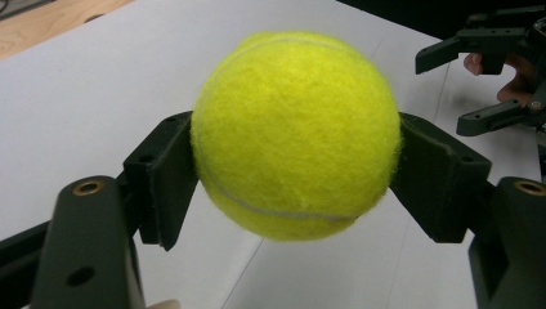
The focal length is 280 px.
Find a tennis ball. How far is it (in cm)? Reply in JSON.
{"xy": [296, 119], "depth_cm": 7.4}
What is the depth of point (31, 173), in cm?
20.2
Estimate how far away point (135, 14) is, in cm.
34.2
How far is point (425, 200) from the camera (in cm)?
8.6
